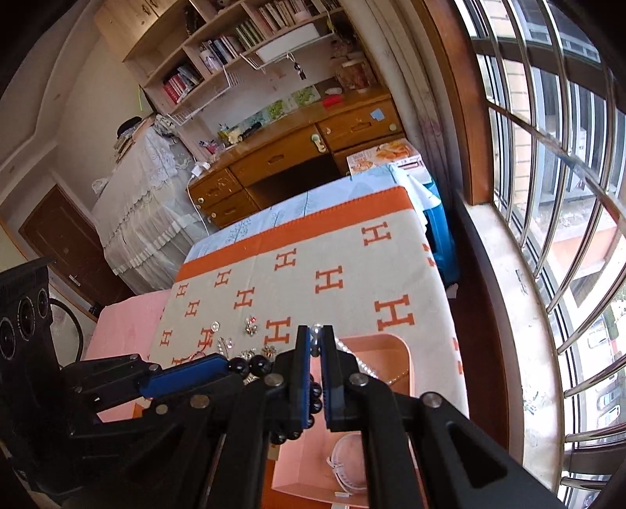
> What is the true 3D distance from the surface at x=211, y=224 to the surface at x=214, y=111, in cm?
I get 80.5 cm.
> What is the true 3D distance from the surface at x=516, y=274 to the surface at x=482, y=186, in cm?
I get 34.5 cm.
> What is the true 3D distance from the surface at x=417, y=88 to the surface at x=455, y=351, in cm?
I get 90.1 cm.
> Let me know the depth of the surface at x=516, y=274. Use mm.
521 mm.
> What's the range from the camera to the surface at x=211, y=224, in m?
The depth is 1.429 m.
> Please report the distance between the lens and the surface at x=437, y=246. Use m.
Maybe 0.800 m.
